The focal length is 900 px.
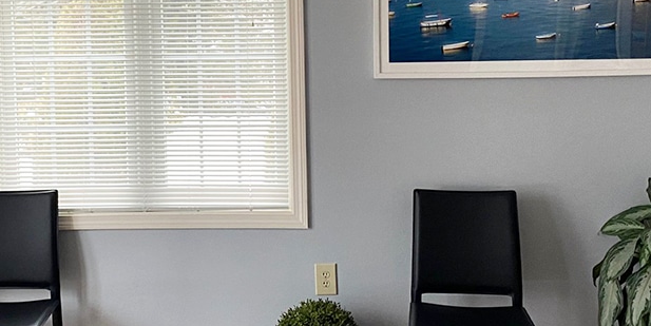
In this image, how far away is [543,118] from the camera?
325cm

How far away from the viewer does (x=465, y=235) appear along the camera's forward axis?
3147 millimetres

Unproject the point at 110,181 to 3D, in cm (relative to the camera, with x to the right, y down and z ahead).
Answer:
(-79, 7, 326)

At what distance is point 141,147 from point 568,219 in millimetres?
1558

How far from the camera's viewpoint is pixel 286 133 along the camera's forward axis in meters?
3.26

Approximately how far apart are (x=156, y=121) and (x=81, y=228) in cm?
48

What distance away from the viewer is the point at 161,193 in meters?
3.28

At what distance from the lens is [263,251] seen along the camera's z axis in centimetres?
330

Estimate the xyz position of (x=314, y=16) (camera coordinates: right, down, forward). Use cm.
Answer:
(-4, -52, 318)

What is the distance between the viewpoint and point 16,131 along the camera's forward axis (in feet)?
10.6

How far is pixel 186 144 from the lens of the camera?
3.25 metres

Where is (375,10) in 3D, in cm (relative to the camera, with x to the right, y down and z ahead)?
(17, -54, 317)

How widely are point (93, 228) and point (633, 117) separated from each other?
1.97m

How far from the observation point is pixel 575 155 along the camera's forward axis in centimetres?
327

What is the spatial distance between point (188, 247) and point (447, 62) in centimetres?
115

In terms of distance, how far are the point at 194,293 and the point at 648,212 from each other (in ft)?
5.20

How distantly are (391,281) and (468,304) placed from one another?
0.93 feet

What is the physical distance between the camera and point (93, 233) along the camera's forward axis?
3268mm
